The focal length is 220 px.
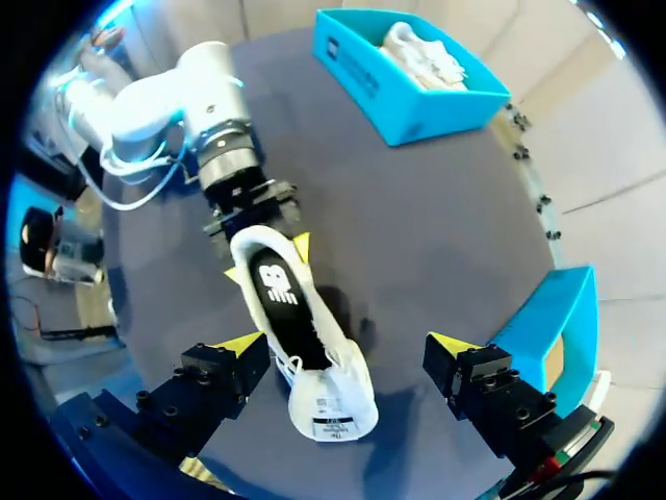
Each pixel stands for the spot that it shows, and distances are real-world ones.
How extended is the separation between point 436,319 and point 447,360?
26.7cm

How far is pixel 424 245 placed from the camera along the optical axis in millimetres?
340

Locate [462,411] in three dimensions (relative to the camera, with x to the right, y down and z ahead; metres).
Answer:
(0.047, 0.064, 0.064)

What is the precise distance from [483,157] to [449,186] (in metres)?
0.15

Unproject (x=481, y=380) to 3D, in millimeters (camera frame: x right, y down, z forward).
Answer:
(50, 47, 62)

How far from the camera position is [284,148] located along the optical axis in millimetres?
331

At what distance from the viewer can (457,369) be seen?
0.248 ft

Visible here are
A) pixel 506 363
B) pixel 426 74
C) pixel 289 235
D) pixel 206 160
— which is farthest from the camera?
pixel 426 74

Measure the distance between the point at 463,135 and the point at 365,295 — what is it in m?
0.41

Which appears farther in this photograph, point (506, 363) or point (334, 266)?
point (334, 266)

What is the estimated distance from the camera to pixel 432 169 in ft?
1.19

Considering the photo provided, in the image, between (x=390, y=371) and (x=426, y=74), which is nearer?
(x=390, y=371)

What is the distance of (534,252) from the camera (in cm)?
38.2

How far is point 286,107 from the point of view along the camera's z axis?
0.34 m

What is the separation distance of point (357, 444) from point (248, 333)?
26.9 centimetres

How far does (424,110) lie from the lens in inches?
10.52

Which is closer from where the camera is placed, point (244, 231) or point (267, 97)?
point (244, 231)

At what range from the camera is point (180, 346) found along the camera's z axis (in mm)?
262

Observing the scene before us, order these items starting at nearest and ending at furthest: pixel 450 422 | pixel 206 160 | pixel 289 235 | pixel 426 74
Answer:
pixel 206 160 → pixel 289 235 → pixel 450 422 → pixel 426 74

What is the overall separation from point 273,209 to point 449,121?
35.2cm

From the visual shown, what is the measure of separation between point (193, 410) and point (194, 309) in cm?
30.8

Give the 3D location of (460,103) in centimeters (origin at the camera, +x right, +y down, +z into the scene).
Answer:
(19.1, -25.9, 26.9)

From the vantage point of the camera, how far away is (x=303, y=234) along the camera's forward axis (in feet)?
0.88
